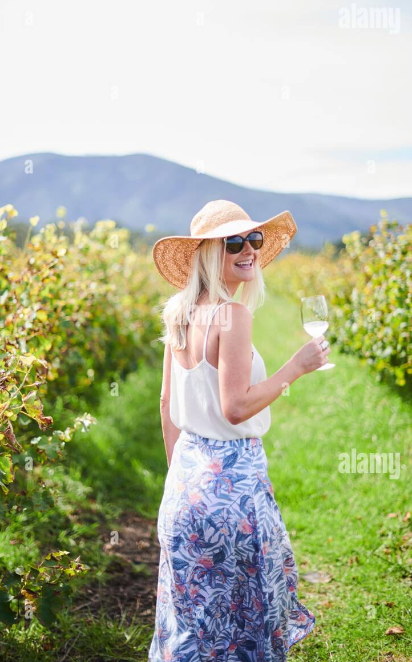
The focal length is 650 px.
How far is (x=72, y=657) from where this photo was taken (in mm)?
3008

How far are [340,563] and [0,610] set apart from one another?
2.10 metres

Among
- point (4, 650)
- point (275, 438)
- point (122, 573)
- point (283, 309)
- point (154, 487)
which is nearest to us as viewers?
point (4, 650)

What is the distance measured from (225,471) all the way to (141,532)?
8.01 ft

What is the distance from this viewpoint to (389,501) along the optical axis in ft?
13.7

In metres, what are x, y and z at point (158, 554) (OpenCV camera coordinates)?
(-0.31, 1.45, 4.22)

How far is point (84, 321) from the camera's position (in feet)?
16.5

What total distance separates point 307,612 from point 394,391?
3284 mm

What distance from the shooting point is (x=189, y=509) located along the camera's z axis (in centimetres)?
228

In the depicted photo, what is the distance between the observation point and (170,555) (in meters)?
2.32

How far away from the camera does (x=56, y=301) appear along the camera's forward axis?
4192 millimetres

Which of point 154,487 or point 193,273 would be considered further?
point 154,487

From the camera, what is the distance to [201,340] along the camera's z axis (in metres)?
2.28

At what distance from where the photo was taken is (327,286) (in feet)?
26.3

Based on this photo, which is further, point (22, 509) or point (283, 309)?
point (283, 309)

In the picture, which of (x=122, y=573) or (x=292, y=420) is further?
(x=292, y=420)

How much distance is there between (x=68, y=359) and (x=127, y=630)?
186 centimetres

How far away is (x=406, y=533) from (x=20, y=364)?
2.45 meters

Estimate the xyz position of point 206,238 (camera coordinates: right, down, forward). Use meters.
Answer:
(0.00, -0.33, 2.36)

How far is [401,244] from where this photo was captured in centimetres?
520

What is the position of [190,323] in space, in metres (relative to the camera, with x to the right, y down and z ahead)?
(-0.05, -0.03, 2.33)

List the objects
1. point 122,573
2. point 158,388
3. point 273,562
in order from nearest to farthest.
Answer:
point 273,562 < point 122,573 < point 158,388

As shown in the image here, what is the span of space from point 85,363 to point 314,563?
7.41 feet
